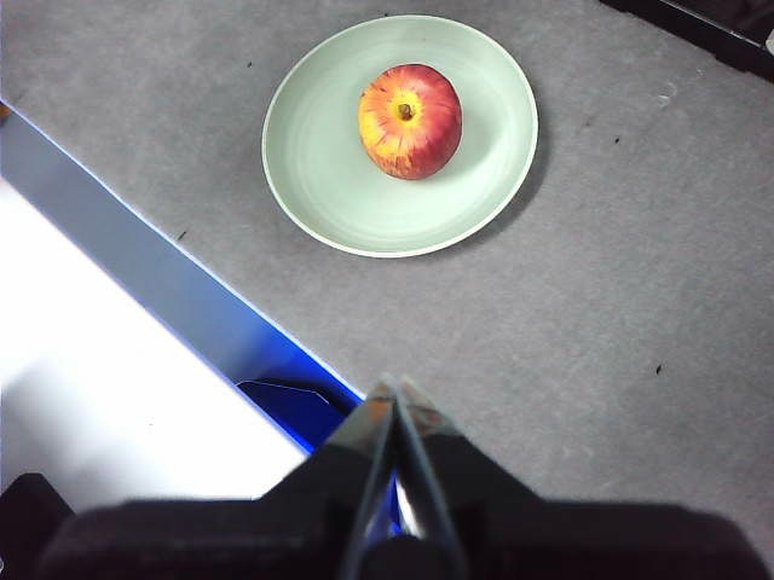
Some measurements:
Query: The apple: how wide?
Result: 0.067 meters
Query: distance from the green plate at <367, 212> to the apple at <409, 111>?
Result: 0.082 meters
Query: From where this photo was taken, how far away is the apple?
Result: 0.355 meters
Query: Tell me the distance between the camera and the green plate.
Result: 0.403 meters
